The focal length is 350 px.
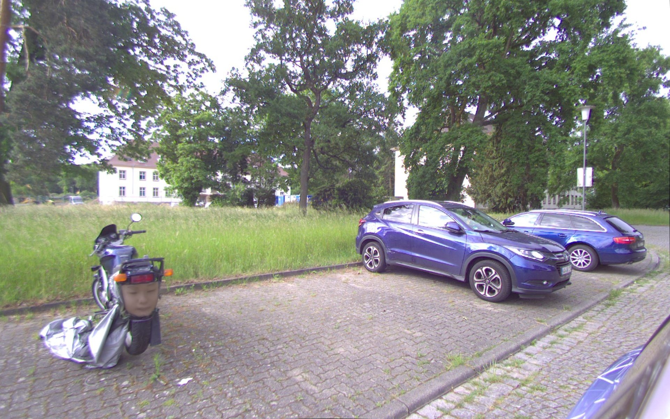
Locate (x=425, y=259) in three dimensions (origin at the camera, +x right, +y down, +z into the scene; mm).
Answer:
(1808, 986, 6586)

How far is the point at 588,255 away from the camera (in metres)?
8.48

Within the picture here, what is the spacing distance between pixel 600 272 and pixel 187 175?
45159 mm

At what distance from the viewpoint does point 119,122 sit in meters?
24.3

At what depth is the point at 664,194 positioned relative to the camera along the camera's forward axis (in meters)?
54.8

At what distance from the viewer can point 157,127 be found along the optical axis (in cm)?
4779

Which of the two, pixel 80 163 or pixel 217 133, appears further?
pixel 217 133

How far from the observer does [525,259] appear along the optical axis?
5289mm

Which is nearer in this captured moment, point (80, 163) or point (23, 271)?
point (23, 271)

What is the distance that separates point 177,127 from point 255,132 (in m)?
30.7

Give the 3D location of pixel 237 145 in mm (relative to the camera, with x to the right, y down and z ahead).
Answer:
(-6459, -3991, 24089)

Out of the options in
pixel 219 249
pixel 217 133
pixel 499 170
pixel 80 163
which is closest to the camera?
pixel 219 249

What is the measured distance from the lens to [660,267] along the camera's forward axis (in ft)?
30.3

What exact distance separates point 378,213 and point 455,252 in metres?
2.04

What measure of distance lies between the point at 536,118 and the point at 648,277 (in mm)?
18210

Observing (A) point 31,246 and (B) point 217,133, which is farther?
(B) point 217,133

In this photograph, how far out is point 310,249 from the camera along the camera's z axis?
8287 millimetres

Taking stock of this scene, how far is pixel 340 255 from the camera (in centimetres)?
849

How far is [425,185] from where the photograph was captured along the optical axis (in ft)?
103

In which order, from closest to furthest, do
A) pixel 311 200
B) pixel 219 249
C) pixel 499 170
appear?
pixel 219 249 → pixel 311 200 → pixel 499 170

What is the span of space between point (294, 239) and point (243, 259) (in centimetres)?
176

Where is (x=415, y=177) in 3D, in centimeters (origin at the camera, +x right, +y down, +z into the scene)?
(720, -227, 2944)

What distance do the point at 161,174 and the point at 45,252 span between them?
155 ft
